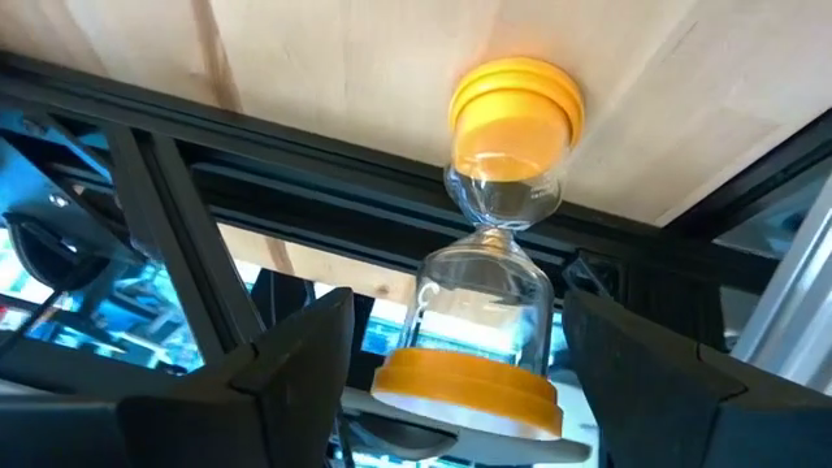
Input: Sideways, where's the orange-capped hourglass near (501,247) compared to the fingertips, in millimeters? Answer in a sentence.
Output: The horizontal offset in the image from the tool tip to the orange-capped hourglass near (501,247) is 10 mm to the right.
